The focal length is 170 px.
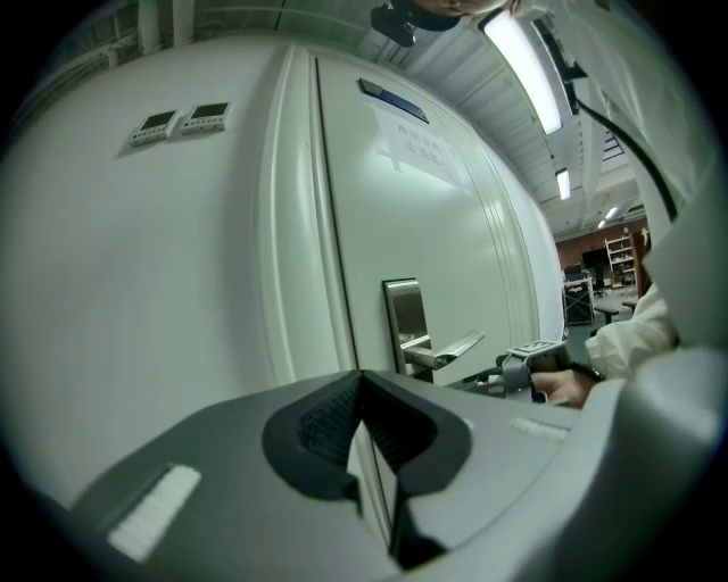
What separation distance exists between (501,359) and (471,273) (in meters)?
0.252

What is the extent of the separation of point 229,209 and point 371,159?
0.266 m

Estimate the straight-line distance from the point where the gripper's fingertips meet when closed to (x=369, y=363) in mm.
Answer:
129

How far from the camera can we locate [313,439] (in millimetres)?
60

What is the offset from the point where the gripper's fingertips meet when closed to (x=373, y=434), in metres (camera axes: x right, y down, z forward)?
(-0.001, 0.039, -0.019)

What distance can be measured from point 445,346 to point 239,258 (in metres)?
0.358

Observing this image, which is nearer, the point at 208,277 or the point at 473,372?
the point at 208,277

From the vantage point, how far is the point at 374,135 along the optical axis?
30.4 cm

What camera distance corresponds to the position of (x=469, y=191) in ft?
1.522

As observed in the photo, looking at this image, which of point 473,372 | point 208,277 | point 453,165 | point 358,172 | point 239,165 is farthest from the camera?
point 453,165

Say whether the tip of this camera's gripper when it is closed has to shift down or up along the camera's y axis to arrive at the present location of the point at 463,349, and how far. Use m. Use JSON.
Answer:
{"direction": "down", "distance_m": 0.033}

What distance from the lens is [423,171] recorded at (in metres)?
0.360

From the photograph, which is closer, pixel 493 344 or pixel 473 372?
pixel 473 372

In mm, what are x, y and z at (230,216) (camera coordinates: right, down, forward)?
(-164, -93, 172)

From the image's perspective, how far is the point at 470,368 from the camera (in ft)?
1.112

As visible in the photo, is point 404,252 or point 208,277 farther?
point 404,252

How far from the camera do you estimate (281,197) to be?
0.188 m

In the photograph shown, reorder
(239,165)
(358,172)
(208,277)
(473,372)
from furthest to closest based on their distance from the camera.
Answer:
1. (473,372)
2. (358,172)
3. (239,165)
4. (208,277)

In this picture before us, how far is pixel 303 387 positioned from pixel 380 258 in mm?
215

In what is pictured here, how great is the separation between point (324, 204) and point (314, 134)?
156 mm

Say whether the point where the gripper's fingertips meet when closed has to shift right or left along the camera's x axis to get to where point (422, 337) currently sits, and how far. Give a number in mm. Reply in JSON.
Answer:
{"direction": "right", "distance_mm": 88}

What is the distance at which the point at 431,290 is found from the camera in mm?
305

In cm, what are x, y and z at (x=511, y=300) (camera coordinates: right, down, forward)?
(52.6, 3.3, 50.1)

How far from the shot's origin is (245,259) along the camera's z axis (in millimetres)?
176

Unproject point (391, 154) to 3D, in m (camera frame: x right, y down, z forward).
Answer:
(0.063, -0.303, 0.316)

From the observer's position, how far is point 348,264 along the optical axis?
0.772 ft

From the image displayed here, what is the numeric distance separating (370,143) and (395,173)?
0.277ft
